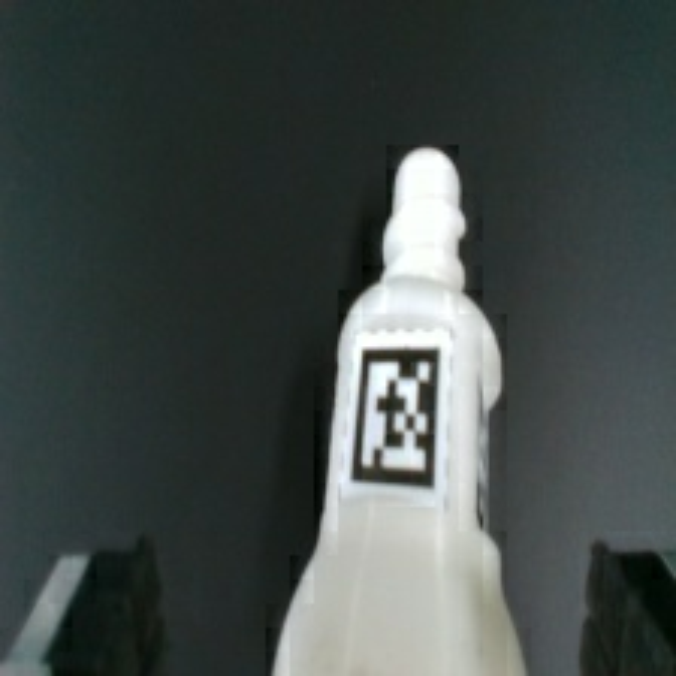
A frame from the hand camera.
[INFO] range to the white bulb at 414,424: 108 millimeters
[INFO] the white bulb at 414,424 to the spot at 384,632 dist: 28 millimeters
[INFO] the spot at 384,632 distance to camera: 90 millimeters
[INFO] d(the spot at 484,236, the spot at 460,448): 73 millimeters
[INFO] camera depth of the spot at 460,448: 105 millimeters
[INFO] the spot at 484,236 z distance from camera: 166 millimeters
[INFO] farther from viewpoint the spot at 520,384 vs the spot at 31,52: The spot at 31,52
